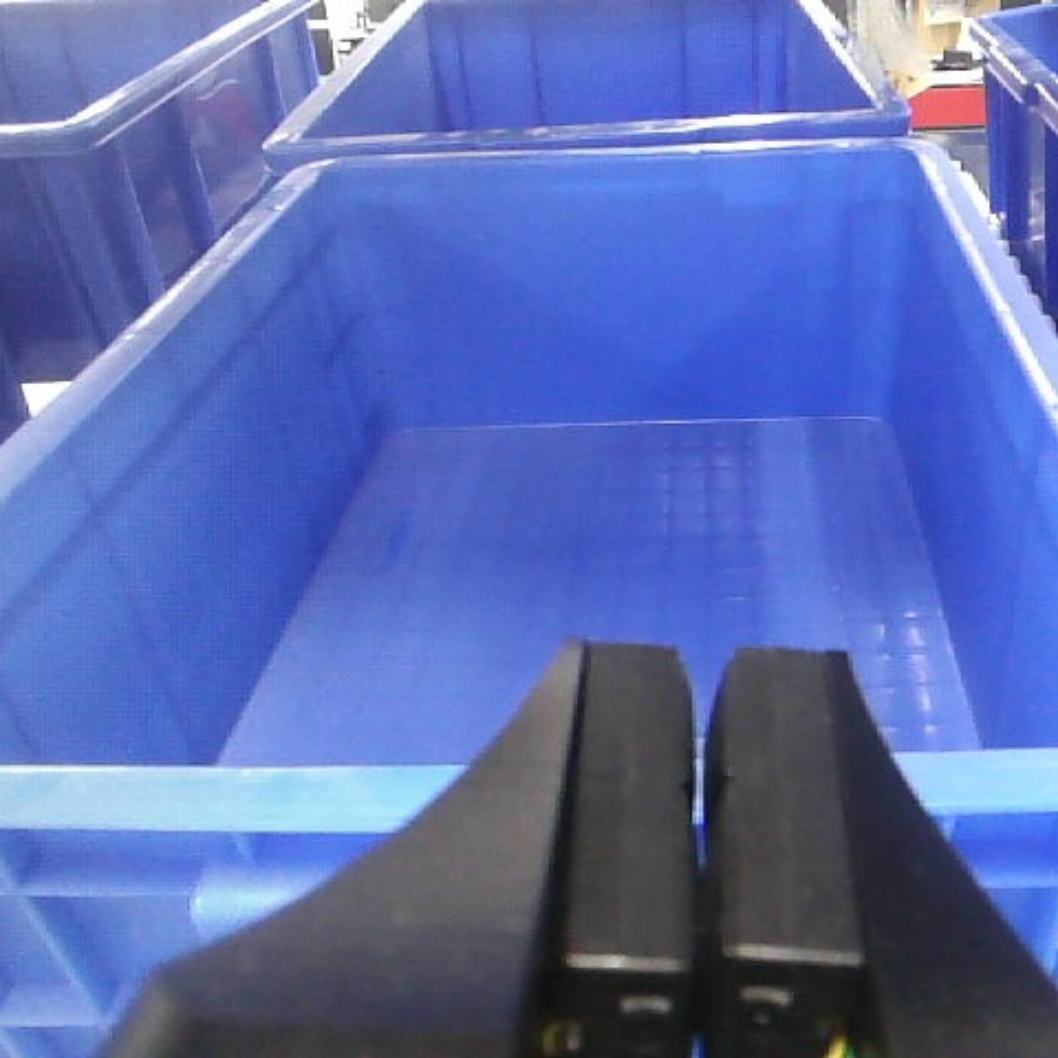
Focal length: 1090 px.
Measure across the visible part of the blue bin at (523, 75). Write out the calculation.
True span ≈ 33.5 cm
Opposite edges: (323, 87), (851, 56)
Span in the image = √((851 - 323)² + (87 - 56)²) = 529 px
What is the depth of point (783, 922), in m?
0.081
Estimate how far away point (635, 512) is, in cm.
55.1
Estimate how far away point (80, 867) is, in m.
0.221
